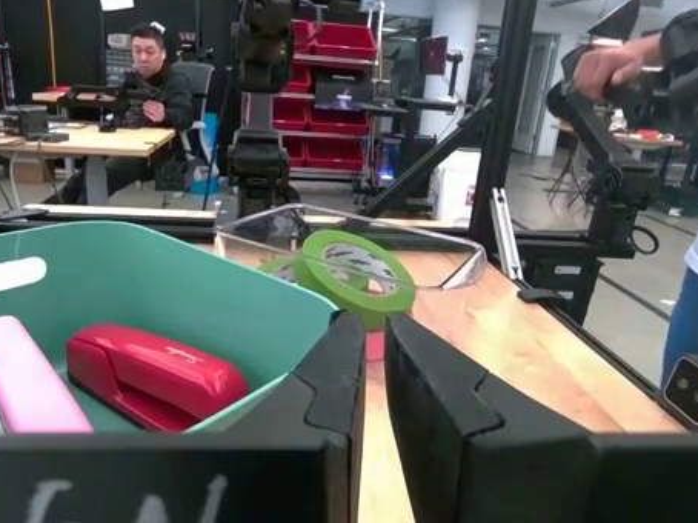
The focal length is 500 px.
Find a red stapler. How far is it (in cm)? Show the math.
Pixel: (165, 383)
Edges: (136, 423), (168, 339)
Size in pixels = sqrt((168 - 136)^2 + (423 - 339)^2) = 90 px
True size: about 6.2 cm
Distance = focal length * true size / size in pixels = 500 * 6.2 / 90 = 34.4 cm
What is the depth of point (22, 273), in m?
0.380
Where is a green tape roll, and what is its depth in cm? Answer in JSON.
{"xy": [335, 246], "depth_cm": 51.3}
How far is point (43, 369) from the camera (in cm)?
28.7
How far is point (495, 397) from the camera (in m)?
0.067
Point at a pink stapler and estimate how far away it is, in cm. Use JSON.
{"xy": [39, 408], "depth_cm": 26.3}
